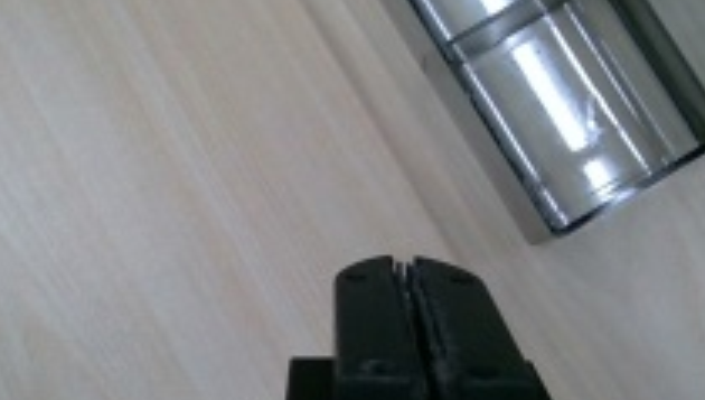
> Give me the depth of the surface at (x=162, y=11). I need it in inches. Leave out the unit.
9.6
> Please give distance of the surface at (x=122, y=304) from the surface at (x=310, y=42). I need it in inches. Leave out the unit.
4.1
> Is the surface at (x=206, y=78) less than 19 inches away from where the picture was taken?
yep
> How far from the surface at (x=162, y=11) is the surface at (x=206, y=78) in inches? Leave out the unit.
1.1
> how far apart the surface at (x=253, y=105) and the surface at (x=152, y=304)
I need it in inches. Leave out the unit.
2.8
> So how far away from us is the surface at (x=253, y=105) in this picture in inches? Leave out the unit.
9.3
